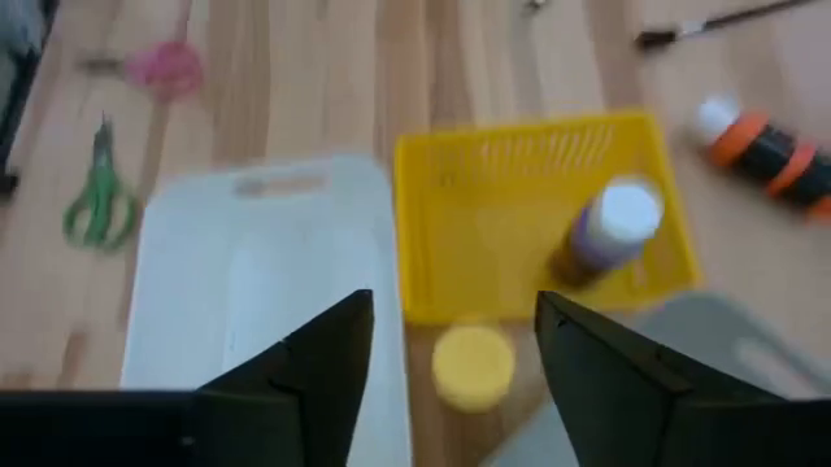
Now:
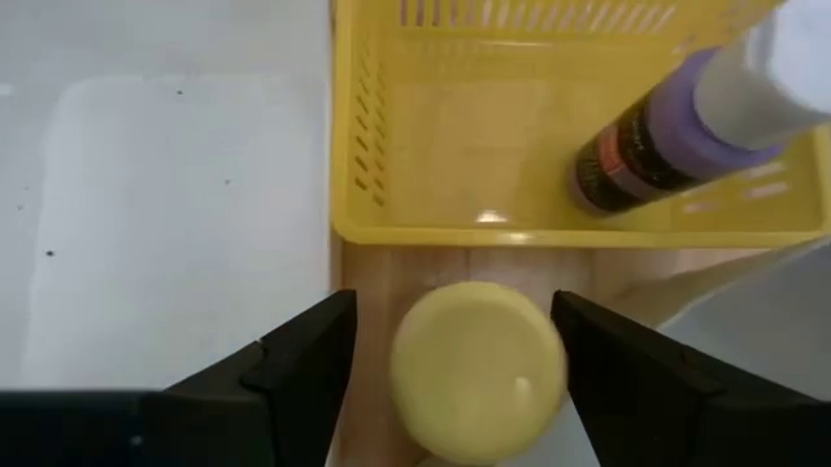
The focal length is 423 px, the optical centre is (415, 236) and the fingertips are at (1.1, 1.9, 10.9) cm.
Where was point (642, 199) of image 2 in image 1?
[595, 275]
